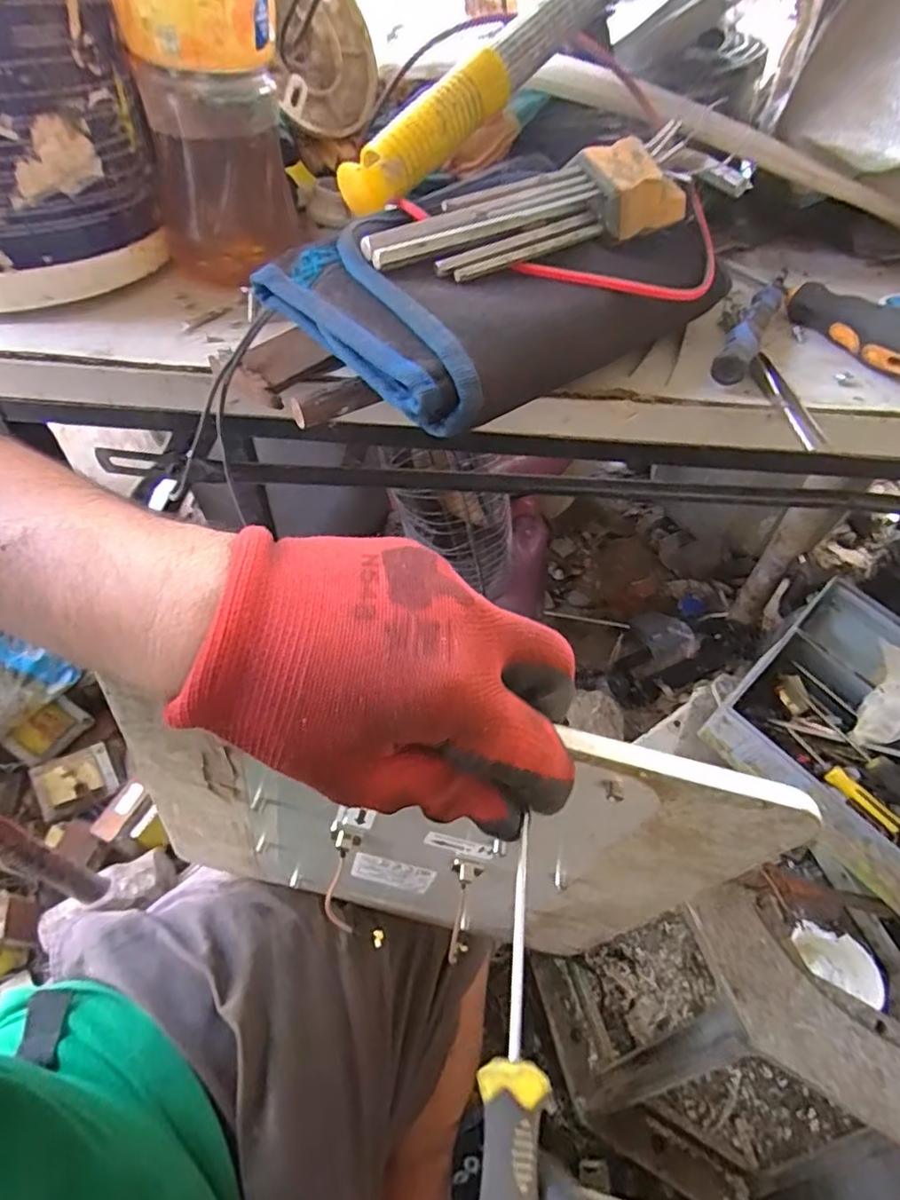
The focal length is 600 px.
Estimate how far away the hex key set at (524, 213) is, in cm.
29.4
